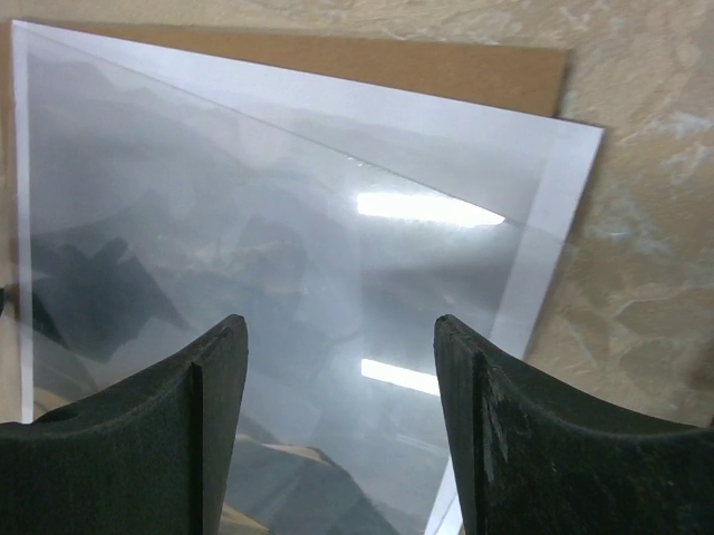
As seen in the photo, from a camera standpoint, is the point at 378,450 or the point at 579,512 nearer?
the point at 579,512

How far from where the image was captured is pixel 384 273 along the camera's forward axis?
0.182 m

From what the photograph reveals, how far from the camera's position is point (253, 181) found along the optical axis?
202mm

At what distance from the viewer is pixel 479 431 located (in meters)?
0.101

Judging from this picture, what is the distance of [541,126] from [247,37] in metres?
0.120

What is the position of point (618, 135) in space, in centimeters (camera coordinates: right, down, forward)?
(7.5, -3.8, 14.1)

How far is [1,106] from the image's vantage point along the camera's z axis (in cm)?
28.5

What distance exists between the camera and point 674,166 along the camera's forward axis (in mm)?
136

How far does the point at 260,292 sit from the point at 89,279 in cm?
12.4

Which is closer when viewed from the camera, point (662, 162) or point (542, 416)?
point (542, 416)

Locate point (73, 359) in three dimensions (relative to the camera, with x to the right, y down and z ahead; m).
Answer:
(-0.178, 0.057, 0.295)

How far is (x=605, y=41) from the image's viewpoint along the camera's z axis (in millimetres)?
138

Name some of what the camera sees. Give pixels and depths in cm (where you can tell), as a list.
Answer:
- brown backing board (366, 56): 17.1 cm
- clear pane (232, 201)

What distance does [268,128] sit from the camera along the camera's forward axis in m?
0.194

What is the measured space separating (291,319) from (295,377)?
2.7cm

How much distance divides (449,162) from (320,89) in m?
0.057

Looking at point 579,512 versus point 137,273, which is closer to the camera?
point 579,512

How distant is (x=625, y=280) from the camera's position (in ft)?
0.481
